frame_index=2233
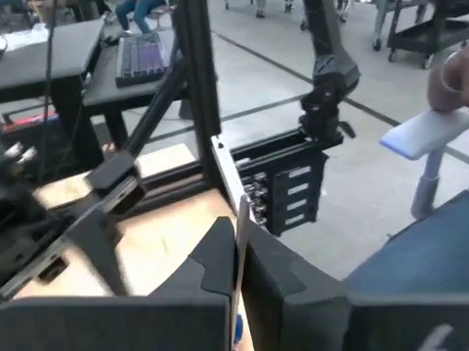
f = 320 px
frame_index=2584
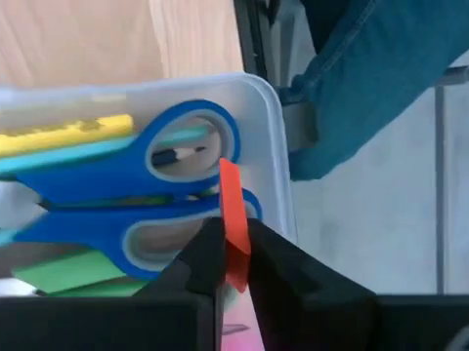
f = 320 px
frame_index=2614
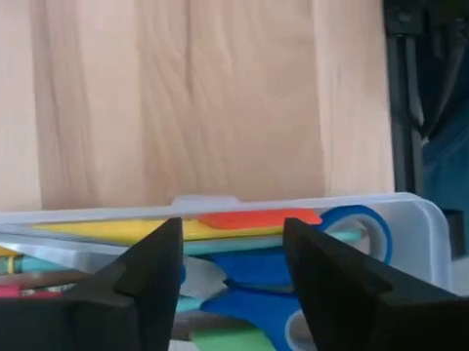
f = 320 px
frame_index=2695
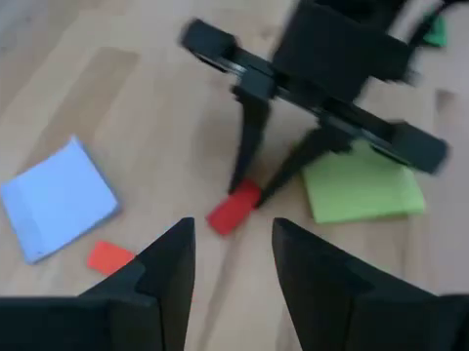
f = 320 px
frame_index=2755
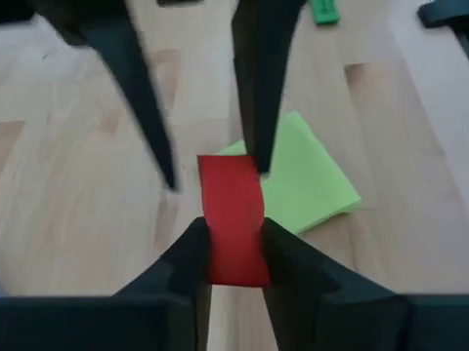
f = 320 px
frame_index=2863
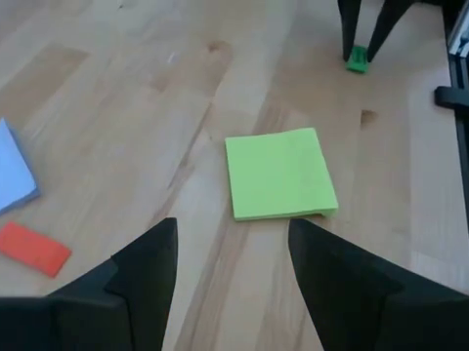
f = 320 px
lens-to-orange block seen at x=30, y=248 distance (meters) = 0.2
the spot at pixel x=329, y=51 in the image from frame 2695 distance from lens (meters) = 0.2
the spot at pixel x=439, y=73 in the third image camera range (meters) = 0.2
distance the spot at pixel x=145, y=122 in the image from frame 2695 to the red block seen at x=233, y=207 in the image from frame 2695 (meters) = 0.1
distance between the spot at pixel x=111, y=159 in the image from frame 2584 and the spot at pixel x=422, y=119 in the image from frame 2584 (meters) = 1.7
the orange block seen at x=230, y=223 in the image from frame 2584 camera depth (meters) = 0.1
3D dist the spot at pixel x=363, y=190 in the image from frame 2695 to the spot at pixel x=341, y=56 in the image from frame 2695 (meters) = 0.1
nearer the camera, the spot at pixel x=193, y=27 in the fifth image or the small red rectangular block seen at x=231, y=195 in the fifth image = small red rectangular block seen at x=231, y=195 in the fifth image
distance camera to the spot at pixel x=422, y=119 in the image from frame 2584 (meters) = 1.6
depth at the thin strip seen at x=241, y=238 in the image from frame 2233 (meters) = 0.1
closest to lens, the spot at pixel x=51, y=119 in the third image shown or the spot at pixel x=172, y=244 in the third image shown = spot at pixel x=172, y=244 in the third image shown
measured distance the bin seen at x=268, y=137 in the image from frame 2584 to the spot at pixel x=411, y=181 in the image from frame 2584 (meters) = 1.6
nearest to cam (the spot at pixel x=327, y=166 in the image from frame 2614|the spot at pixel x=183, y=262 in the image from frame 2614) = spot at pixel x=183, y=262 in the image from frame 2614
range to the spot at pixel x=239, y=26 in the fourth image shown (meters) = 0.3
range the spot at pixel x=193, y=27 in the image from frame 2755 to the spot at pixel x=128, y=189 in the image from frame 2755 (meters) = 0.2
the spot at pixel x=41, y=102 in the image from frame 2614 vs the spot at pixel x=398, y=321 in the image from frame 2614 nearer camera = spot at pixel x=398, y=321 in the image from frame 2614
